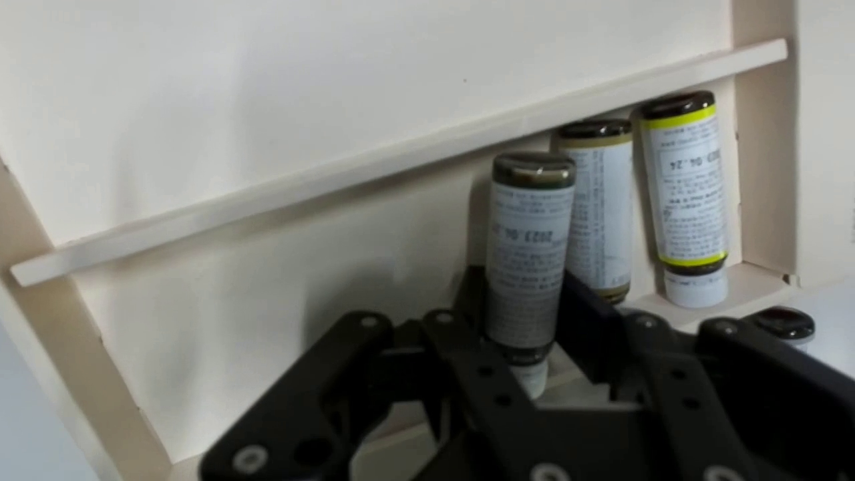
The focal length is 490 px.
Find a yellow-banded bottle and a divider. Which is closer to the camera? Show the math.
Yellow-banded bottle: pixel (687, 187), depth ≈ 16.9 cm
Divider: pixel (401, 162), depth ≈ 14.4 cm
Comparison: 14.4 < 16.9
Closer to the camera: divider
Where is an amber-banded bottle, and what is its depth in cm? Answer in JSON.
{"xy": [602, 214], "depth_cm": 16.4}
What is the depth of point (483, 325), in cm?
15.7
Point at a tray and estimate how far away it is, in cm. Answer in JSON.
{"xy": [220, 321], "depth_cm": 16.9}
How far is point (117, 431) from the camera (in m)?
0.155
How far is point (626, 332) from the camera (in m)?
0.118
